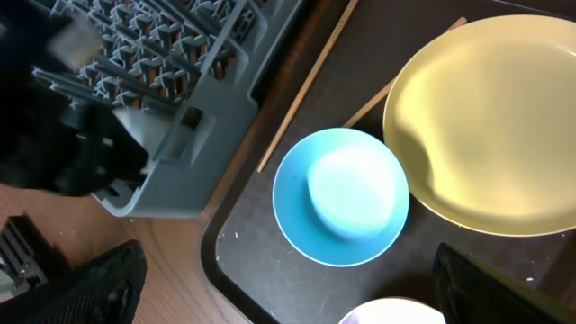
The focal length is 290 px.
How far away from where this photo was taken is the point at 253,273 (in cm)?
32.3

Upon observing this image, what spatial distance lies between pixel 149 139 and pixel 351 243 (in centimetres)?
22.4

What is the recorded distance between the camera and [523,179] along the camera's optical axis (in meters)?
0.24

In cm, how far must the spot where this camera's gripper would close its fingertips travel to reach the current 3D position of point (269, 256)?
23.5

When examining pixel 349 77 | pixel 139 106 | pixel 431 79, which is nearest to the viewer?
pixel 431 79

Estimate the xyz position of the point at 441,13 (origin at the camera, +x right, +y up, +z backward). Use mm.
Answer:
(153, 145, -283)

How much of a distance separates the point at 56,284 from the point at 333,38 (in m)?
0.32

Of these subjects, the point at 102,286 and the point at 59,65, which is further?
the point at 59,65

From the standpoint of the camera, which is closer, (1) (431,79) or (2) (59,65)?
(2) (59,65)

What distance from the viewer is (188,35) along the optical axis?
1.270ft

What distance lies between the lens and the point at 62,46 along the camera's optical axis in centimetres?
20.8

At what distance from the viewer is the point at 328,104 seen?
0.32 m

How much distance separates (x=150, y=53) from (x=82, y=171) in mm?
271

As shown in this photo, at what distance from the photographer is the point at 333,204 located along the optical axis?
0.973ft

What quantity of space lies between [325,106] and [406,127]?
3.39 inches

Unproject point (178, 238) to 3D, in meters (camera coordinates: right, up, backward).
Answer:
(-0.136, -0.098, -0.371)

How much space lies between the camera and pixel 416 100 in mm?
279

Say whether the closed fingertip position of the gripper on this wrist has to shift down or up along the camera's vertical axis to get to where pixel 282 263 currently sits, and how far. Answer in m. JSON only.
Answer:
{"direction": "down", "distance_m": 0.075}

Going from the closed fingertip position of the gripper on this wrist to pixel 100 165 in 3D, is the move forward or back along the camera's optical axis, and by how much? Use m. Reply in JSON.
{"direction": "forward", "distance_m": 0.119}

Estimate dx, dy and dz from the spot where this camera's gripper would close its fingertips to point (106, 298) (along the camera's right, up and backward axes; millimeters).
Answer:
(-50, -3, 14)

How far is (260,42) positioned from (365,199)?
0.624 feet

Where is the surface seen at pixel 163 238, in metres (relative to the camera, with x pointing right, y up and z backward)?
(-0.159, -0.101, -0.380)

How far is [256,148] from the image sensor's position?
0.34 m

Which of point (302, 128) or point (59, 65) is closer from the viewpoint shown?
point (59, 65)

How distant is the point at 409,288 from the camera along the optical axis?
0.26 m

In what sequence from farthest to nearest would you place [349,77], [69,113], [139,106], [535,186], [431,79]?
[139,106] > [349,77] > [431,79] > [535,186] > [69,113]

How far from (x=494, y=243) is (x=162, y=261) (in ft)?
1.20
